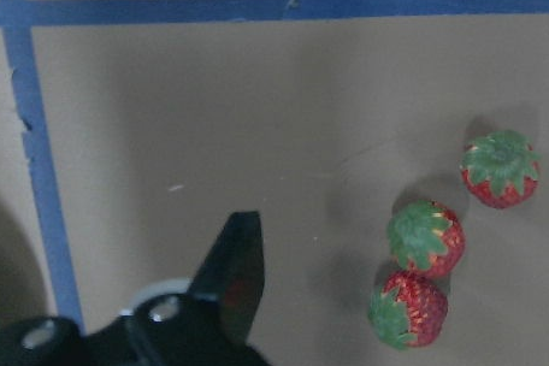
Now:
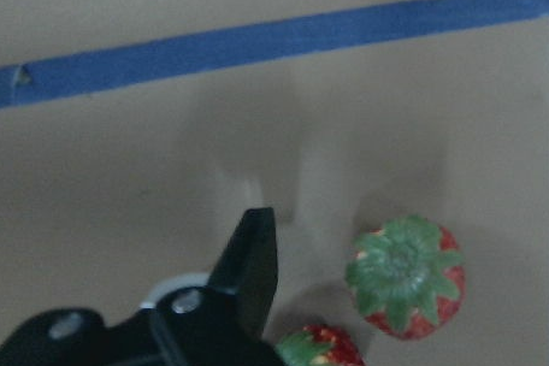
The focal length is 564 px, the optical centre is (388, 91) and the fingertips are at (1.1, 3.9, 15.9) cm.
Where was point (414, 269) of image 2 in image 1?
[511, 157]
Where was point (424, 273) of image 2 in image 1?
[518, 160]
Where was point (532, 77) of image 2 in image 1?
out of view
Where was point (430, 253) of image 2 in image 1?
[522, 149]
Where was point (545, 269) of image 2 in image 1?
out of view
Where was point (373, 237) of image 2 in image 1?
[482, 139]
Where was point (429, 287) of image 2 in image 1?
[520, 169]
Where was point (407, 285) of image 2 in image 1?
[506, 166]
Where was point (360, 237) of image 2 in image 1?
[472, 139]
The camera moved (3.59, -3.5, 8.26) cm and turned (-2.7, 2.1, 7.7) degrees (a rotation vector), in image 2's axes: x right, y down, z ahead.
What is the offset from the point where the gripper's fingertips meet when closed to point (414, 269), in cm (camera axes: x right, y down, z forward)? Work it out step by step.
In image 1: (511, 157)
Lens distortion: small
Without the rotation = (511, 157) rotated by (2.7, -2.1, -7.7) degrees = (495, 114)
Shift in y = 114 − 269 = -155 px
Pixels from centre = 114 − 91 = 23 px
Depth = (focal length × move down − pixels from centre × move ahead) / shift = (564 × (-3.5) − 23 × 8.26) / (-155) = (-1974 − 189.98) / (-155) = -2163.98 / (-155) = 14.0 cm
Right of the camera = (x − centre x) × depth / focal length = (414 − 388) × 14.0 / 564 = 0.6 cm
Down from the camera = (y − centre y) × depth / focal length = (269 − 91) × 14.0 / 564 = 4.4 cm
From the fingertips = (right, down, depth) − fingertips = (0.6, 4.4, 14.0) − (1.1, 3.9, 15.9) = (-0.5, 0.5, -1.9) cm
Would closing now pinch that exact spot? yes
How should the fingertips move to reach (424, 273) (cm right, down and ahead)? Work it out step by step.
In image 1: (518, 160)
Lens distortion: small
Without the rotation = (518, 160) rotated by (2.7, -2.1, -7.7) degrees = (502, 116)
Shift in y = 116 − 273 = -157 px
Pixels from centre = 116 − 91 = 25 px
Depth = (focal length × move down − pixels from centre × move ahead) / shift = (564 × (-3.5) − 25 × 8.26) / (-157) = (-1974 − 206.5) / (-157) = -2180.5 / (-157) = 13.9 cm
Right of the camera = (x − centre x) × depth / focal length = (424 − 388) × 13.9 / 564 = 0.9 cm
Down from the camera = (y − centre y) × depth / focal length = (273 − 91) × 13.9 / 564 = 4.5 cm
From the fingertips = (right, down, depth) − fingertips = (0.9, 4.5, 13.9) − (1.1, 3.9, 15.9) = (-0.2, 0.6, -2.0) cm
Would closing now pinch that exact spot? yes
